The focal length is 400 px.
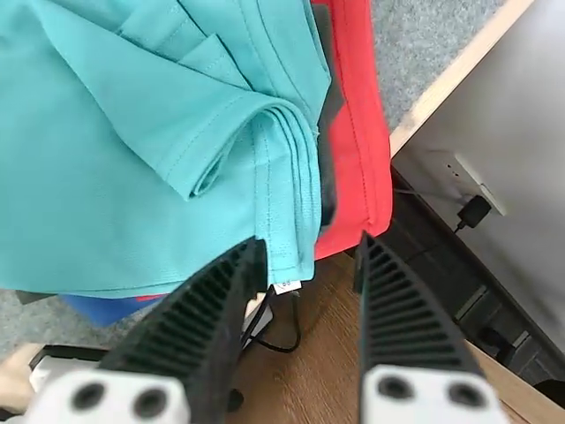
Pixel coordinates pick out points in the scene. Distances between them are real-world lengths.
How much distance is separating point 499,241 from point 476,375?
93.0cm

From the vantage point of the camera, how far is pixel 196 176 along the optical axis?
0.601ft

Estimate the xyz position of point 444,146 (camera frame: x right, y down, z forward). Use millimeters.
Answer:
(310, -111, 748)

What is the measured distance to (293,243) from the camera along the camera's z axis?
190mm

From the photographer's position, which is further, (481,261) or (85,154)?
(481,261)

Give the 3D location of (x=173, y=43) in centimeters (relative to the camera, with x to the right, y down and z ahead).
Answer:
(-4.9, -7.6, 18.9)

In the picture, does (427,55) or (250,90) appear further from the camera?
(427,55)

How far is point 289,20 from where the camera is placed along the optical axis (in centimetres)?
18.0

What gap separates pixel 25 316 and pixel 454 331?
0.829 feet

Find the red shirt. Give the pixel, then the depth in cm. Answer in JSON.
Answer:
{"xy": [357, 132], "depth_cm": 22.4}

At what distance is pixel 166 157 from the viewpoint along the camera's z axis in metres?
0.190

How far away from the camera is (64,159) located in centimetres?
19.1

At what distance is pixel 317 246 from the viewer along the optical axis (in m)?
0.233

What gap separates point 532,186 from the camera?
0.640m

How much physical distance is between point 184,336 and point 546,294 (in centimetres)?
106.4

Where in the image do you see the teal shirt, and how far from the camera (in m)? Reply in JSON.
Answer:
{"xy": [132, 150], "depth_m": 0.199}

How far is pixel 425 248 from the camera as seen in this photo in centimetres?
112.7

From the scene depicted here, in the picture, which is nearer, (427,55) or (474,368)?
(474,368)

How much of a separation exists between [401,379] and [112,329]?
0.226m
